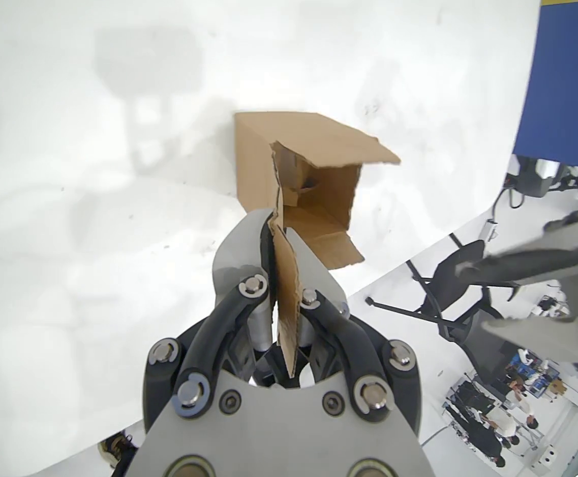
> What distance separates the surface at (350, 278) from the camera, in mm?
395 mm
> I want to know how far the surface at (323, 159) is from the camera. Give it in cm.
12.5 cm
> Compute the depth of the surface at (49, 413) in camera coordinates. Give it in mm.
234 mm
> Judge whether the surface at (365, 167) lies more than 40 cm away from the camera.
No
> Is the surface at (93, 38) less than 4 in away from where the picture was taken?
No
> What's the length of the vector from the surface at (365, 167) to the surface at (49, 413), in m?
0.465 m
